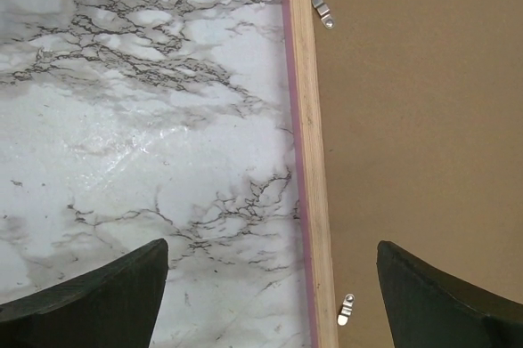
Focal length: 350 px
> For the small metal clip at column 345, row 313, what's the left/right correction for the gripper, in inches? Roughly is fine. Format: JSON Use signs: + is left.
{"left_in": -2}
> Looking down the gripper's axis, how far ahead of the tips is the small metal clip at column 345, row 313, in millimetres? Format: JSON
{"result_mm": 24}
